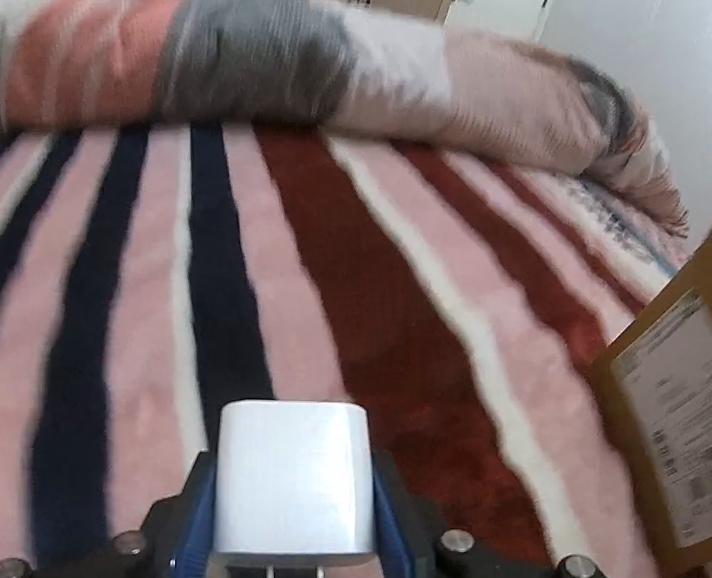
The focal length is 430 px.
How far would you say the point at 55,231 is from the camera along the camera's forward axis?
0.714 ft

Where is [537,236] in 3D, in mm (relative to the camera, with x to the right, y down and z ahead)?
(180, -56, 391)

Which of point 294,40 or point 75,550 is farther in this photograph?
point 294,40

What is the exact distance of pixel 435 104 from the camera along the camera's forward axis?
46.9cm

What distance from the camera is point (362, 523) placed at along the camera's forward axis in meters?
0.093

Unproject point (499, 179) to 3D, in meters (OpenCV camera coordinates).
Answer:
(0.185, -0.143, 0.510)

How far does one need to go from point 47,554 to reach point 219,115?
0.423 meters

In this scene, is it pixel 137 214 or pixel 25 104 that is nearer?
pixel 137 214

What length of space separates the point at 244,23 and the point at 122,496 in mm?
415

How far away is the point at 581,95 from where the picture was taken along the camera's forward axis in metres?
0.644

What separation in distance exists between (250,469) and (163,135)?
37.6 centimetres

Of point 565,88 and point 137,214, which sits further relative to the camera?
point 565,88

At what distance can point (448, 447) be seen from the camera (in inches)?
7.12

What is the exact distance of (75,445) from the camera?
5.02 inches

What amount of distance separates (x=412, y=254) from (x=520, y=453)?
0.150m

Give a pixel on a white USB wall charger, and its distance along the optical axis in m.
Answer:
(294, 486), 0.096 m

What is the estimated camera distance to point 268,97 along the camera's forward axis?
40.3cm

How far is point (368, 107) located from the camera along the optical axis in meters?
0.439
